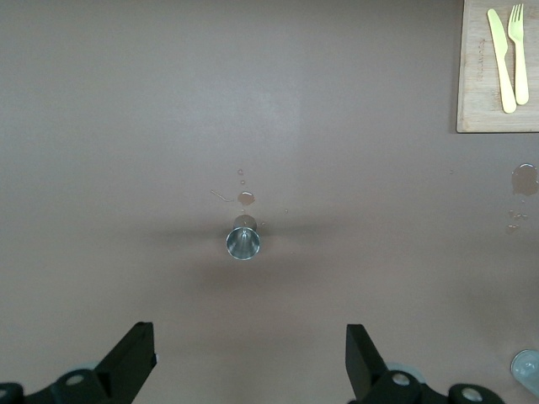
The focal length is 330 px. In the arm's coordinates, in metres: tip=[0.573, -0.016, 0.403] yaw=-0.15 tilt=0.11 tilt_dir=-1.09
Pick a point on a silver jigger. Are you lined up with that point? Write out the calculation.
Silver jigger: pixel (242, 240)
Where the gripper would land: (250, 200)
Error right in the image ≈ -0.014 m
Error up in the image ≈ -0.045 m
Image right, in the arm's axes = (cos(yaw), sin(yaw)) = (cos(-0.15), sin(-0.15)) = (0.989, -0.149)
Image up, in the arm's axes = (-sin(yaw), cos(yaw)) = (0.149, 0.989)
Move = error right × image right + error up × image up = -0.014 × (0.989, -0.149) + (-0.045) × (0.149, 0.989) = (-0.021, -0.042) m
Goal = tip + move = (0.573, -0.016) + (-0.021, -0.042) = (0.552, -0.058) m
Distance to move = √((-0.021)² + (-0.042)²) = 0.047 m
Lined up (within 0.02 m)? 0.047 ≥ 0.02, so no
